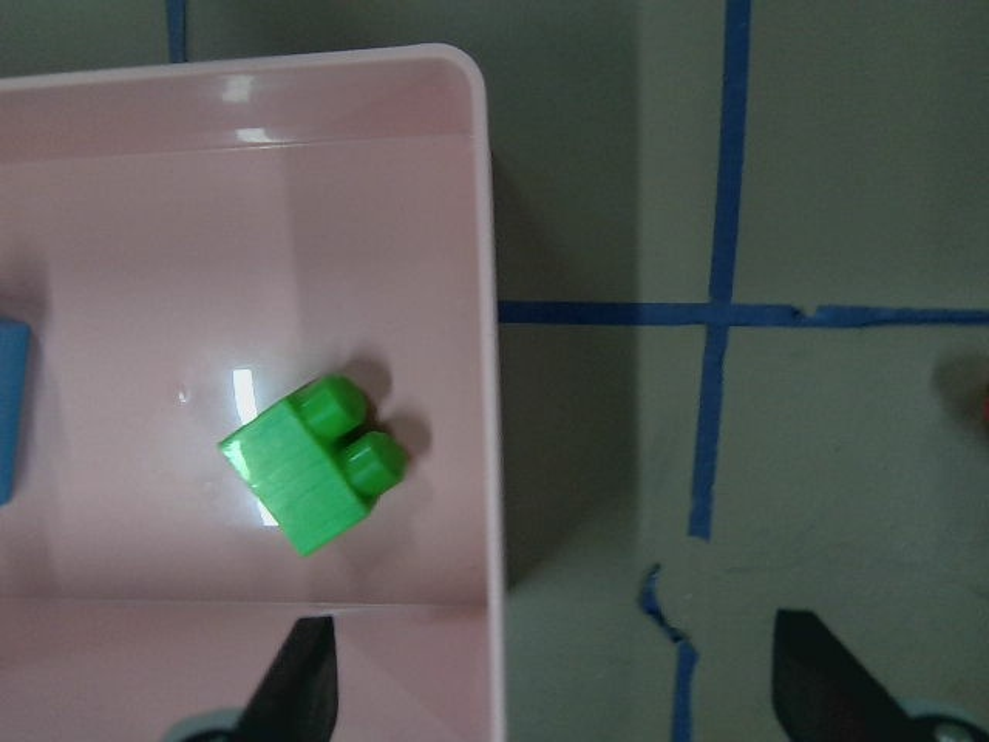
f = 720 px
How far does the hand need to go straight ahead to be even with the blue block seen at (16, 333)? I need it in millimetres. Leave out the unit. 186
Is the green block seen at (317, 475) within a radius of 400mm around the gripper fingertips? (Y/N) Y.
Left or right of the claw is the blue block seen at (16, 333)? left
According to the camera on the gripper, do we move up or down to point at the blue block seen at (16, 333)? up
